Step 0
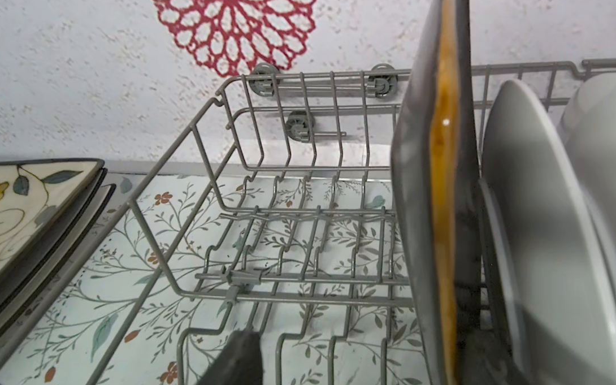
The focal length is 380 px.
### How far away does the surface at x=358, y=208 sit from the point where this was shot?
13.5 in

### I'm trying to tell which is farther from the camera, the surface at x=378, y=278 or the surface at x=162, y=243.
the surface at x=162, y=243

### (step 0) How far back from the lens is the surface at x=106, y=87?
18.5 in

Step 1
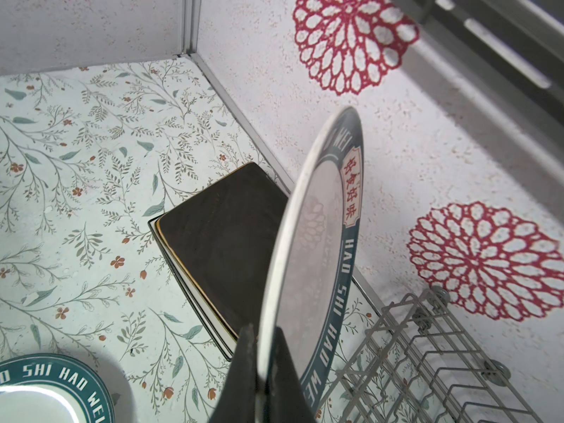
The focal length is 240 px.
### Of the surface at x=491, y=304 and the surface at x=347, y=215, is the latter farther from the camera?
no

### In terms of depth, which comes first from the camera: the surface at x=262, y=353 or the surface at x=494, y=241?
the surface at x=262, y=353

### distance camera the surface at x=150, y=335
12.0 in

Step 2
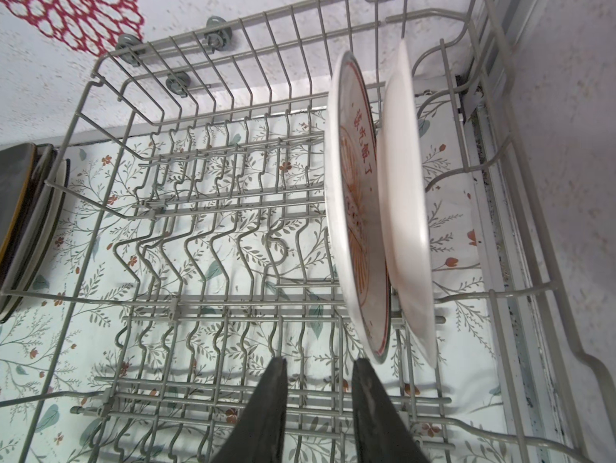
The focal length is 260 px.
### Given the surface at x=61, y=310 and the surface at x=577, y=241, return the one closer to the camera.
the surface at x=577, y=241

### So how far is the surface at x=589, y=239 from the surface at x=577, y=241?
0.4 in

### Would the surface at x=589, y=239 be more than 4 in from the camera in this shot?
yes

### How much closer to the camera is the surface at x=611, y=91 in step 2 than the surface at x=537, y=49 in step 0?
5.7 in

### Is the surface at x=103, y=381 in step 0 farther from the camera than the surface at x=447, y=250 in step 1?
no

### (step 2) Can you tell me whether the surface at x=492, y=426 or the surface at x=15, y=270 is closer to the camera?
the surface at x=492, y=426

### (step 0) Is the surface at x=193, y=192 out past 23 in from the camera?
no

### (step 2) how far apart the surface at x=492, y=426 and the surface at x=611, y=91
9.3 in

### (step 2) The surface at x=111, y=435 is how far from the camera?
10.7 in

